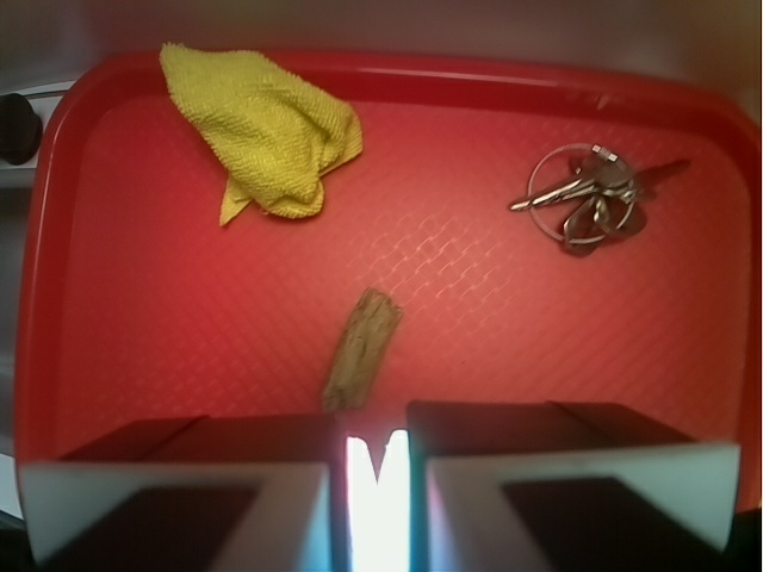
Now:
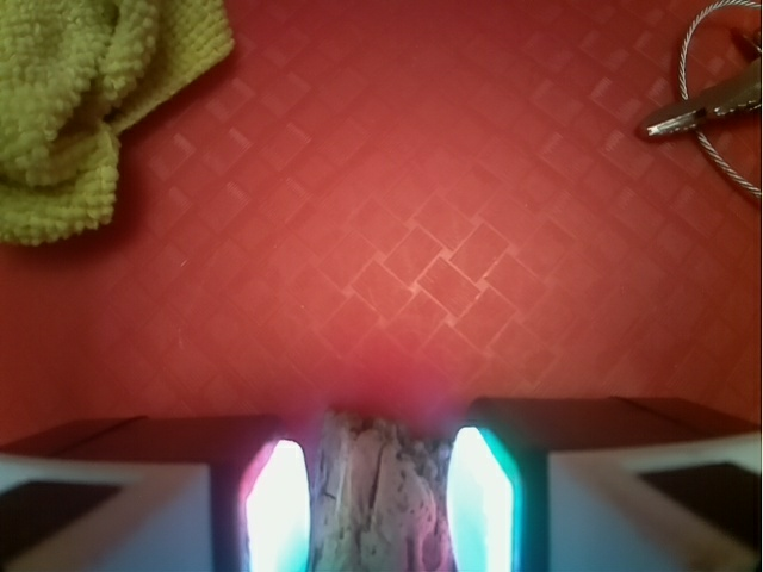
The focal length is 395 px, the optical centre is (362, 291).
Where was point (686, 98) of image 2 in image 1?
[529, 193]
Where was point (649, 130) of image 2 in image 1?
[512, 206]
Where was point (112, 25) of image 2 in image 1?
[324, 142]
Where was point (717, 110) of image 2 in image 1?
[538, 198]
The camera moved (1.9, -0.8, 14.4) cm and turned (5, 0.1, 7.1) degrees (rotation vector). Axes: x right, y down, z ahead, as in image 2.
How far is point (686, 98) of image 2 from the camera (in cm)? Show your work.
Match in image 1: (529, 193)
Lens distortion: too large to triangulate
Depth by eye ≈ 7.0 cm
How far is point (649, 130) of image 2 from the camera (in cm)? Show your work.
Match in image 1: (512, 206)
Lens distortion: too large to triangulate
Depth by eye ≈ 7.1 cm
